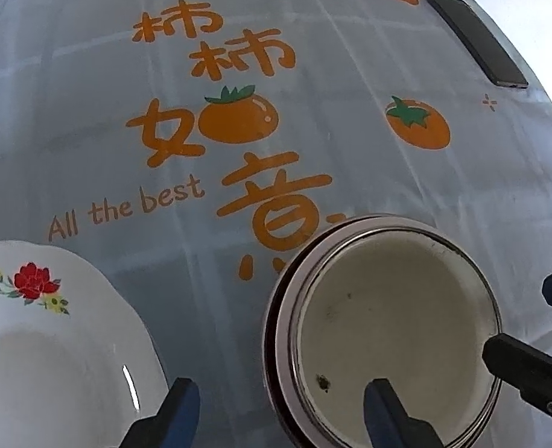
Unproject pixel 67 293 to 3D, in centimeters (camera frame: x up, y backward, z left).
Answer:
(-3.1, -16.1, 10.4)

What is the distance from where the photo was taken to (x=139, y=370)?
15.0 centimetres

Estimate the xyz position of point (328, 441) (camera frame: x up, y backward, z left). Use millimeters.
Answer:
(-86, -128, -21)

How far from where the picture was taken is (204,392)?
185mm

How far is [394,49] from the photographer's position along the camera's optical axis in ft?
1.08

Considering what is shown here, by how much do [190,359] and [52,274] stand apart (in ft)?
0.29

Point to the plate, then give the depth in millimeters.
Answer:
(27, 358), 160 millimeters

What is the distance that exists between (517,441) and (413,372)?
134 mm

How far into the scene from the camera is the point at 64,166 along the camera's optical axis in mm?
225

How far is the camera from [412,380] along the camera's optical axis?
18.0 cm

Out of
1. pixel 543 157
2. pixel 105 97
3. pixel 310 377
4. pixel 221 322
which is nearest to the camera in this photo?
pixel 310 377

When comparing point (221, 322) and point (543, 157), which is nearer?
point (221, 322)

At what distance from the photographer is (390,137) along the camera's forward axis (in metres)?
0.28

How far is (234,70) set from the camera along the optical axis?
0.916 ft

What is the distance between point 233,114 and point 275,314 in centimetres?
16.6

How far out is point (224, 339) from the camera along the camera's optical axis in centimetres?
19.8

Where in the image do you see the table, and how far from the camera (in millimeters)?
(335, 75), 295 millimeters

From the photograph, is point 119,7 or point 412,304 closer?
point 412,304

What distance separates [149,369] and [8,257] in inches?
3.86

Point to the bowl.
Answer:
(396, 334)
